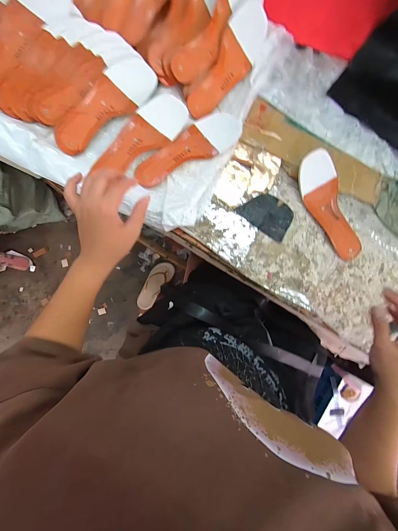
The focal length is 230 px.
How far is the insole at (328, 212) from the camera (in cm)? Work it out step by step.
Endpoints: (309, 152), (345, 261)
True size: about 23.6 cm
Size in pixels = sqrt((345 - 309)^2 + (261 - 152)^2) = 115 px
Distance = focal length * true size / size in pixels = 230 * 23.6 / 115 = 47.2 cm
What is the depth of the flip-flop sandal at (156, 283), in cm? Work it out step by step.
Endpoints: (170, 263), (138, 308)
True size: about 26.7 cm
Size in pixels = sqrt((170 - 138)^2 + (308 - 263)^2) = 55 px
Distance = focal length * true size / size in pixels = 230 * 26.7 / 55 = 111.7 cm
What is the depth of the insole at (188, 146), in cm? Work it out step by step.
Endpoints: (134, 174), (241, 123)
True size: about 24.1 cm
Size in pixels = sqrt((241 - 134)^2 + (174 - 123)^2) = 119 px
Distance = focal length * true size / size in pixels = 230 * 24.1 / 119 = 46.6 cm
